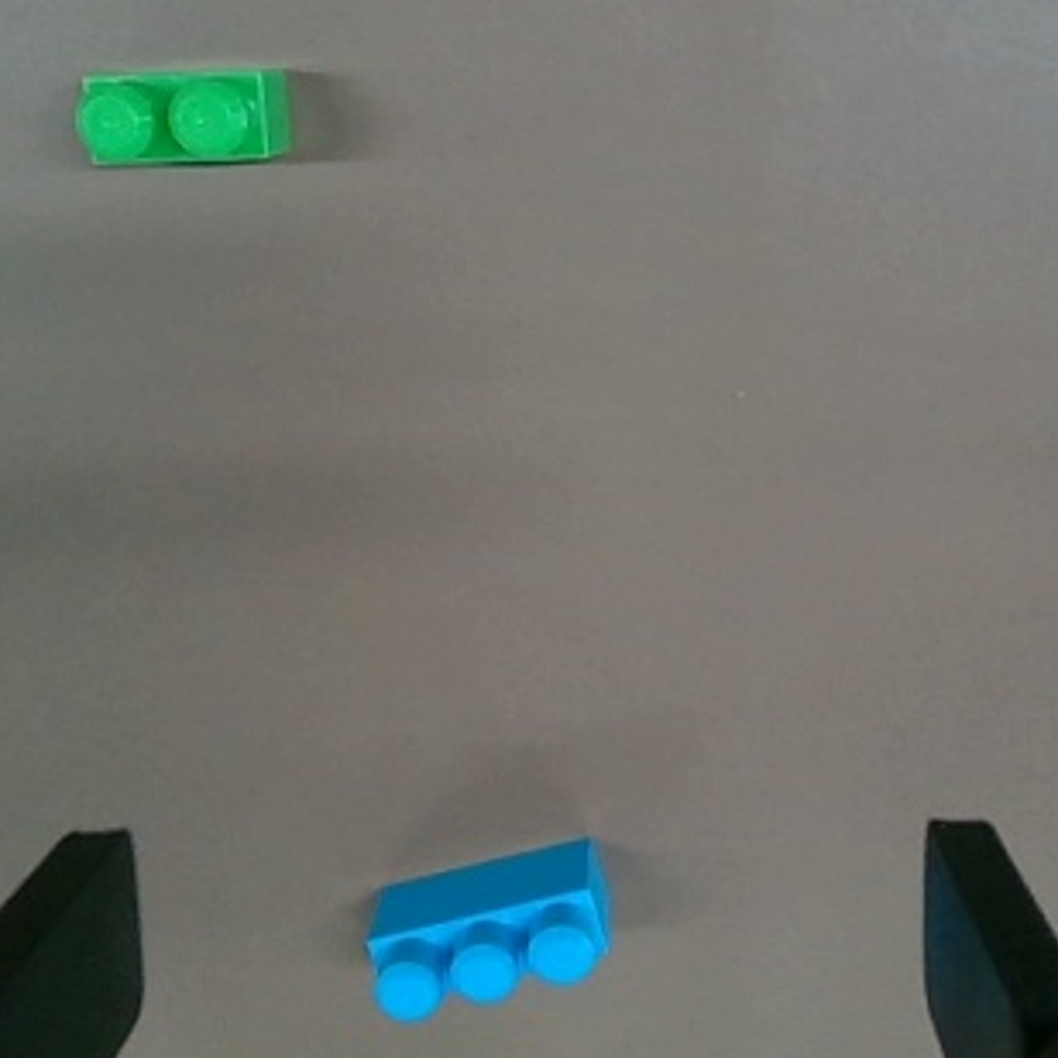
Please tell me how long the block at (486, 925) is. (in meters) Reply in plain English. 0.099 m or so.
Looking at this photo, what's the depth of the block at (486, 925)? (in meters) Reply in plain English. 0.540 m.
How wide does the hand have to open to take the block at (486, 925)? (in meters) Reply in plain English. Just about 0.055 m.
